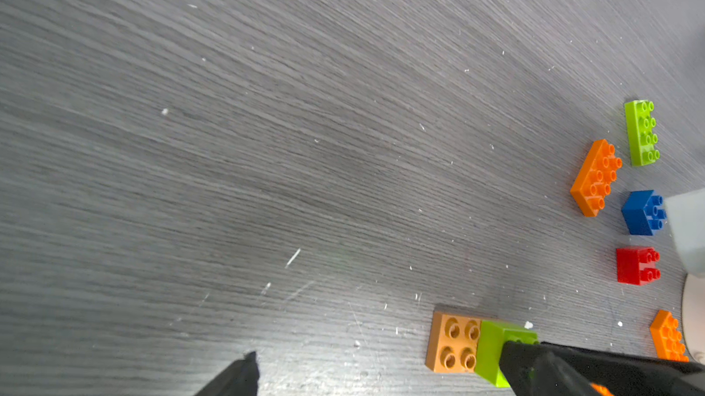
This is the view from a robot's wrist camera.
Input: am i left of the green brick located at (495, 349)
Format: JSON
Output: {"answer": true}
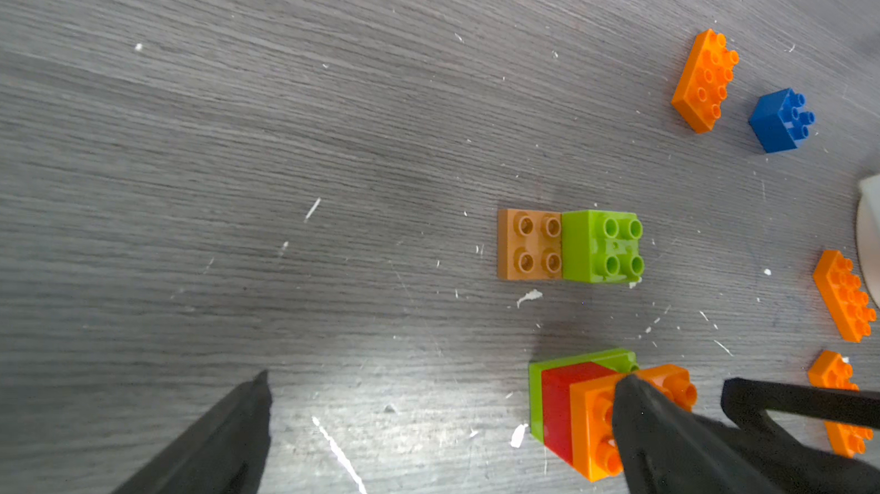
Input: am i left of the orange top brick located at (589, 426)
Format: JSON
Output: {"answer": true}
